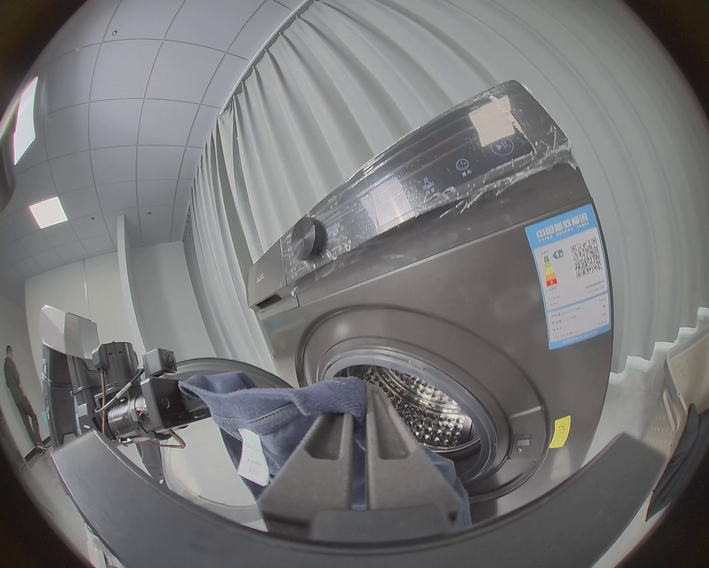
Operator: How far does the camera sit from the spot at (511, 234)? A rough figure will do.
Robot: ~0.13 metres.
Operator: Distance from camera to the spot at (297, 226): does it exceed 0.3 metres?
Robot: No.
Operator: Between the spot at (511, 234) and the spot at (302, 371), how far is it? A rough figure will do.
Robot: ~0.42 metres.
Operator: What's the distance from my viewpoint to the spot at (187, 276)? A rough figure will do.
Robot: ~3.20 metres.
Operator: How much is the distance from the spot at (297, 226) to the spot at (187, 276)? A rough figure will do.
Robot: ~4.47 metres.
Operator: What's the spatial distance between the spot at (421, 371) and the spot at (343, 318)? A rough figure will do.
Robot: ~0.13 metres.
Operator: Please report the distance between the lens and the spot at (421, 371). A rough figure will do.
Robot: ~0.21 metres.
